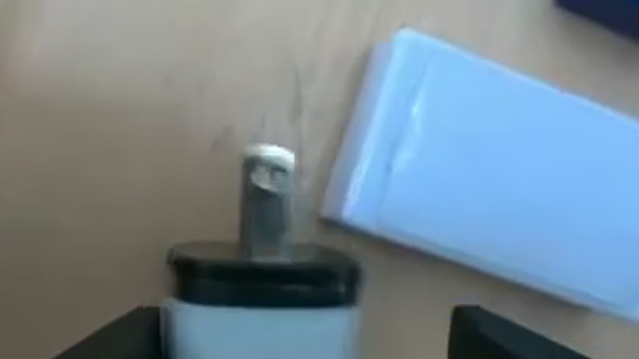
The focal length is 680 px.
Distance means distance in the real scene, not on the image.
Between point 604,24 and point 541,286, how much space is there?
0.06 m

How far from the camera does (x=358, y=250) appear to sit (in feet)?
0.42

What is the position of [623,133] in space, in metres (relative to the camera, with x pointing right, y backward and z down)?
(0.053, -0.125, -0.008)

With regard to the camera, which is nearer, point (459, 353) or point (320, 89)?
point (459, 353)

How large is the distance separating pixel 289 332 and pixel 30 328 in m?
0.05

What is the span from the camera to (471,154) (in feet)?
0.39

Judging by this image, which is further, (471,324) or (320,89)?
(320,89)

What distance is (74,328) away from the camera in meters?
0.12

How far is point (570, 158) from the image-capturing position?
12.2 centimetres

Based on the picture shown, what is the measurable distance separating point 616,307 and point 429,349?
0.110 ft

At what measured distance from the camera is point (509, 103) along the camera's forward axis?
0.12m

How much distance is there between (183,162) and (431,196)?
0.04m

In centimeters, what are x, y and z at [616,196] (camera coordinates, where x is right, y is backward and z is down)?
(5.1, -12.4, 0.3)

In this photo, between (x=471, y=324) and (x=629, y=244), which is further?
(x=629, y=244)

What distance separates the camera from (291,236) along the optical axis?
11.7 centimetres

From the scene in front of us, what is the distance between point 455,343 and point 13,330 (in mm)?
74

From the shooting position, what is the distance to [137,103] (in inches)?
4.68

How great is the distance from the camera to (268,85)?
4.91 inches

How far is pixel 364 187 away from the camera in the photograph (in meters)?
0.11

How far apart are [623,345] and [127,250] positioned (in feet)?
0.33

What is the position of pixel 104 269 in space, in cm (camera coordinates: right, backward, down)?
(-3.8, -11.7, 1.6)
